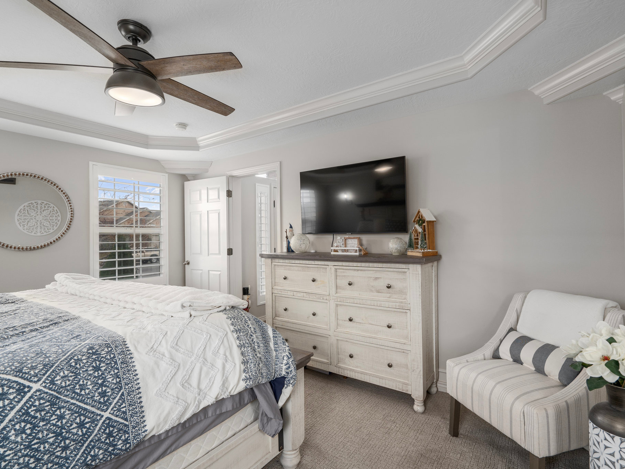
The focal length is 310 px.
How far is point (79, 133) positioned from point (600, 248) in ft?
15.2

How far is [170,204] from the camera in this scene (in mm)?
4553

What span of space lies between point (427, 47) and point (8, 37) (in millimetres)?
2556

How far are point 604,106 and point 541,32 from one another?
823 millimetres

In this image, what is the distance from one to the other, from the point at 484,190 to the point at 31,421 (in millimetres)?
2782

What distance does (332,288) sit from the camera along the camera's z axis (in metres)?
2.66

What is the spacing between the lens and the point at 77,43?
2030 millimetres

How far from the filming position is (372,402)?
7.92 ft

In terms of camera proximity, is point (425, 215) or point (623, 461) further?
point (425, 215)

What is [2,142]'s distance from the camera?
3209 millimetres

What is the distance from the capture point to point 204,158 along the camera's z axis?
4.33 m

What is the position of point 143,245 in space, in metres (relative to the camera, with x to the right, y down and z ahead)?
(-2.21, 0.14, 4.24)

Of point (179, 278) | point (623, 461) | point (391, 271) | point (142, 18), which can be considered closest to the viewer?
point (623, 461)

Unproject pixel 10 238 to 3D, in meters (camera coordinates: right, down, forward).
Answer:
(-2.95, 0.04, 3.23)

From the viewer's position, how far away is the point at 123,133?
3633 mm

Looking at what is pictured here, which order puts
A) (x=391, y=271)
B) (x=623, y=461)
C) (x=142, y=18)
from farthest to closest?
1. (x=391, y=271)
2. (x=142, y=18)
3. (x=623, y=461)

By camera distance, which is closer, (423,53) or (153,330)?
(153,330)

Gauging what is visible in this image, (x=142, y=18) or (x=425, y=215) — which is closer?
(x=142, y=18)

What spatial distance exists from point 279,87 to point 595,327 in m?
2.52

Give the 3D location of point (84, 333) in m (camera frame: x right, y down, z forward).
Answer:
(-0.95, 0.41, 1.36)

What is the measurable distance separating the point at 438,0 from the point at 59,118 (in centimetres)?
347

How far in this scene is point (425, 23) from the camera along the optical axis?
178cm

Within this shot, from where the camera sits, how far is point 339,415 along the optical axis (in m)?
2.25
